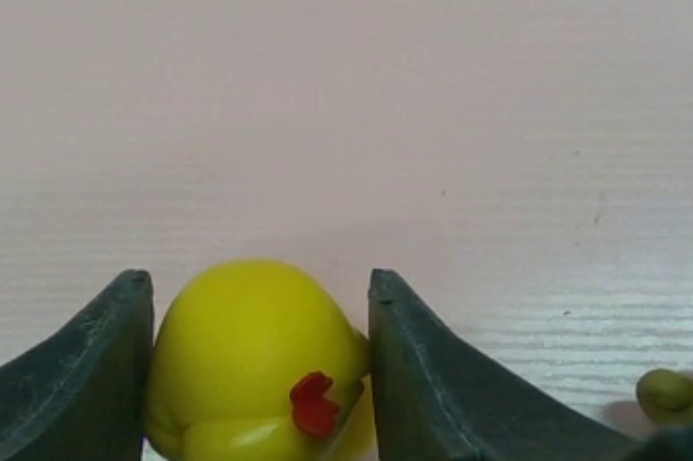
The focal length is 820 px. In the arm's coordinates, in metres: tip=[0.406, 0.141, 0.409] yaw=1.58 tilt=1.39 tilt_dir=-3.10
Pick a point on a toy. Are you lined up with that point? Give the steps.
Toy: at (238, 395)
Where the gripper would land, going straight down: (261, 289)
Gap right in the picture ≈ 0.002 m
Gap up in the picture ≈ -0.025 m
Picture right, in the arm's axes = (cos(yaw), sin(yaw)) = (cos(1.58), sin(1.58)) = (-0.009, 1.000)
Picture up, in the arm's axes = (-sin(yaw), cos(yaw)) = (-1.000, -0.009)
Move = gap right × picture right + gap up × picture up = 0.002 × (-0.009, 1.000) + (-0.025) × (-1.000, -0.009) = (0.025, 0.002) m
New position = tip + move = (0.406, 0.141) + (0.025, 0.002) = (0.431, 0.143) m
Distance to move = √(0.025² + 0.002²) = 0.025 m
Lined up (within 0.02 m)? 0.025 ≥ 0.02, so no
